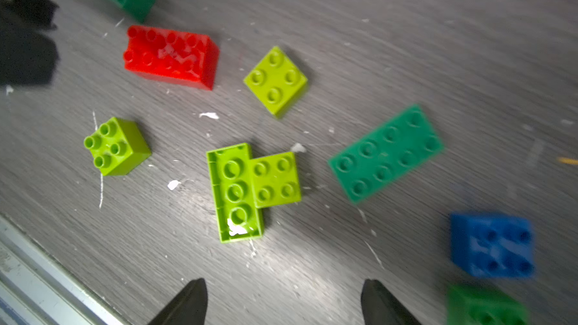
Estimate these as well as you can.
<question>gripper-frame offset to the green brick seen at (x=486, y=320), in centimeters? Leave out the unit. Positive means right and up and forward.</question>
<answer>(+11.4, -4.3, +1.4)</answer>
<question>How far away from the fingertips is the blue brick seen at (x=491, y=244), in centimeters? Leave out the unit.</question>
<answer>11.9</answer>
